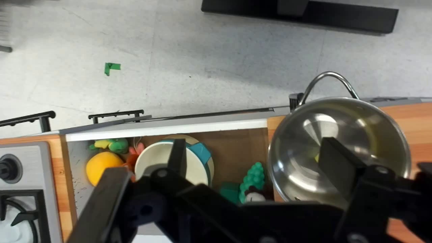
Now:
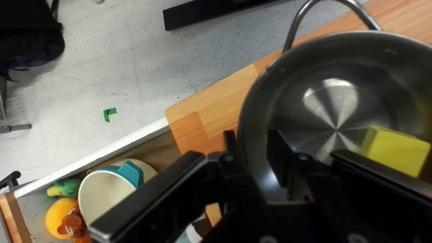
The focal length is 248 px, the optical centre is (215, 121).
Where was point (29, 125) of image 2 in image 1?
[10, 49]
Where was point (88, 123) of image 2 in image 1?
[84, 70]
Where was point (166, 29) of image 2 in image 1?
[202, 8]
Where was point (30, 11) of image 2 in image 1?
out of view
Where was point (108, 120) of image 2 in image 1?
[107, 74]
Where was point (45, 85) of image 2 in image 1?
[43, 13]
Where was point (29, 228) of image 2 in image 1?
[72, 172]
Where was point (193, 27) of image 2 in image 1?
[227, 16]
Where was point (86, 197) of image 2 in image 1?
[143, 159]
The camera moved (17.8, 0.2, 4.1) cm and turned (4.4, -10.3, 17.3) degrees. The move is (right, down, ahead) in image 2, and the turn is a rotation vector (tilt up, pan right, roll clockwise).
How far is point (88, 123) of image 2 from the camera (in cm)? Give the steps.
Same point in image 1: (84, 70)
Lens distortion: small
Corrected for the turn = (84, 70) rotated by (-4.4, 10.3, -17.3) degrees = (131, 124)
Shift in x = 131 - 88 = 43 px
Pixels from centre = 131 - 215 = -84 px
Depth = (focal length * move right - pixels from centre * move ahead) / shift = (248 * 17.8 - (-84) * 4.1) / 43 = (4414.4 - (-344.4)) / 43 = 4758.8 / 43 = 110.7 cm
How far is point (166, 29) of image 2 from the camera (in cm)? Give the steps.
Same point in image 1: (202, 8)
Lens distortion: small
Corrected for the turn = (202, 8) rotated by (-4.4, 10.3, -17.3) degrees = (217, 33)
Shift in x = 217 - 166 = 51 px
Pixels from centre = 217 - 215 = 2 px
Depth = (focal length * move right - pixels from centre * move ahead) / shift = (248 * 17.8 - 2 * 4.1) / 51 = (4414.4 - 8.2) / 51 = 4406.2 / 51 = 86.4 cm
